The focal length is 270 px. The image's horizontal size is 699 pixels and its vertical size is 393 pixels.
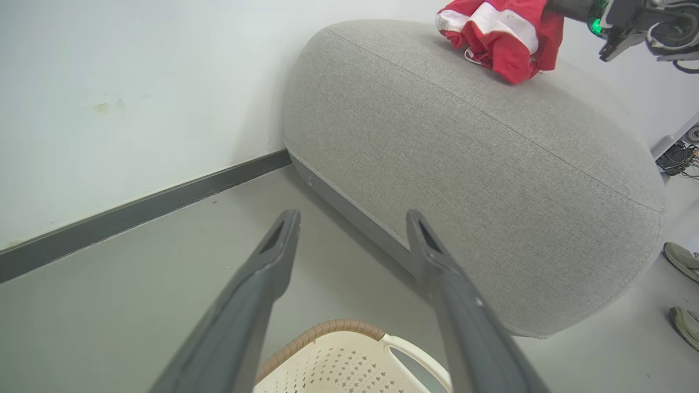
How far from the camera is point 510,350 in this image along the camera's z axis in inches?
2.66

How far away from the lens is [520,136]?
28.3 centimetres

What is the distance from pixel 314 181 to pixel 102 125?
0.981 ft

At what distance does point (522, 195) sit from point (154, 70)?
45.4 cm

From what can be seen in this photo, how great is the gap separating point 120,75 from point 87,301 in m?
0.29

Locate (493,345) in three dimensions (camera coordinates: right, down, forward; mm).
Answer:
(38, 36, 69)

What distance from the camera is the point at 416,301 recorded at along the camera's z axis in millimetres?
476

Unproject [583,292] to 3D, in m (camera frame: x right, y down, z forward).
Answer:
(0.257, 0.092, 0.284)

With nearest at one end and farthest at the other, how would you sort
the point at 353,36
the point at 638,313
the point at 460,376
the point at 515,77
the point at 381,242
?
the point at 460,376
the point at 515,77
the point at 353,36
the point at 381,242
the point at 638,313

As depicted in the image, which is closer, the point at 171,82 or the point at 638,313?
the point at 171,82

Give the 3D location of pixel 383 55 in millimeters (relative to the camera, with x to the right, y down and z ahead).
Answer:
(43, -200, 341)

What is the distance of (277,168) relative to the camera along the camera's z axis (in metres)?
0.60

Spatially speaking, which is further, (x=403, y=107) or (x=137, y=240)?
(x=137, y=240)

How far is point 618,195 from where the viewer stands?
0.837 feet

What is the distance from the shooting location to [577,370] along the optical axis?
18.27 inches

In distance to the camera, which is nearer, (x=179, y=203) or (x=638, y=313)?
(x=179, y=203)

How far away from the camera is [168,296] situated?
36.3 cm

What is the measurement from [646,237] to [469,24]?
0.30 m

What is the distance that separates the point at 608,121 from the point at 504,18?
188 mm

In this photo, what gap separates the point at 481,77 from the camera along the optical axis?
0.32m

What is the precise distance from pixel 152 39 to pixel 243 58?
0.12m

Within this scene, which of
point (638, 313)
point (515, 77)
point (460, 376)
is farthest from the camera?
point (638, 313)

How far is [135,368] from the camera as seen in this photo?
29.8cm
